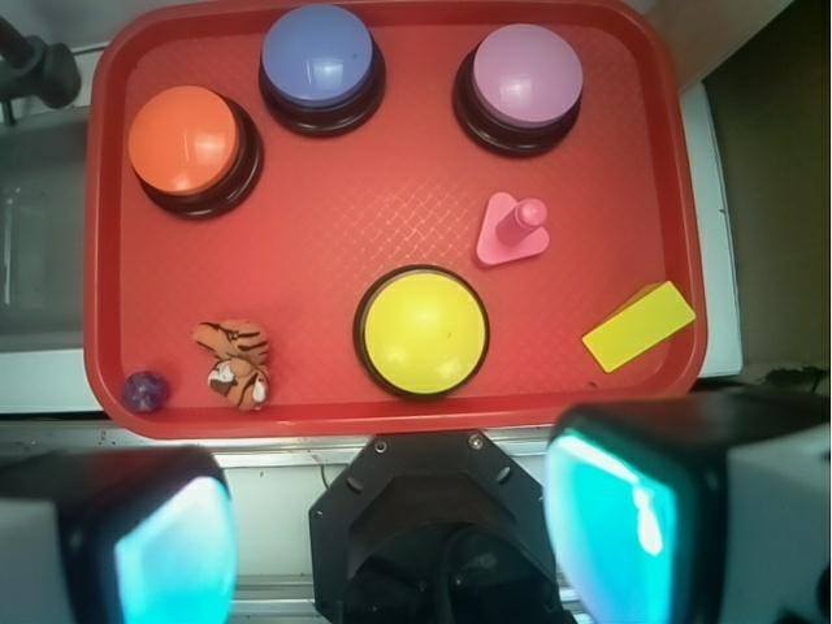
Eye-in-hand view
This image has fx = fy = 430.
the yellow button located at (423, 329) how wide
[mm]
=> Roughly 80 millimeters.
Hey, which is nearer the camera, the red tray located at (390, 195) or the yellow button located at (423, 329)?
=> The yellow button.
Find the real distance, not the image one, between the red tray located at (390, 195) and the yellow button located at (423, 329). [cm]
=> Roughly 9.9 centimeters.
